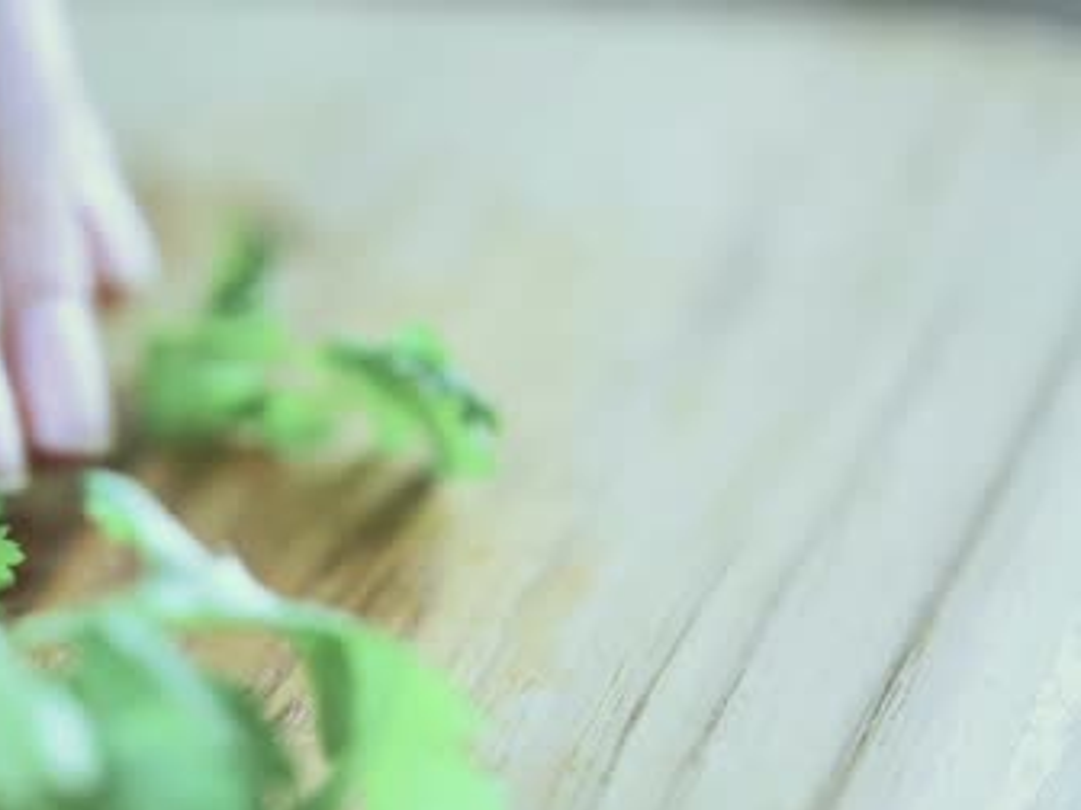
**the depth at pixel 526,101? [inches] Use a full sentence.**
The distance from the camera to pixel 526,101 is 26.9 in.

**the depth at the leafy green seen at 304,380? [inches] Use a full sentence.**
The distance from the camera to the leafy green seen at 304,380 is 23.8 in.

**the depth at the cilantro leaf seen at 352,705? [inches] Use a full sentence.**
The distance from the camera to the cilantro leaf seen at 352,705 is 18.7 in.

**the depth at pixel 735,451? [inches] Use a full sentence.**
The distance from the camera to pixel 735,451 is 22.6 in.

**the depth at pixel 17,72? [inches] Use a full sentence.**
The distance from the camera to pixel 17,72 is 22.9 in.

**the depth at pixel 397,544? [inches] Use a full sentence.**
The distance from the camera to pixel 397,544 is 22.0 in.

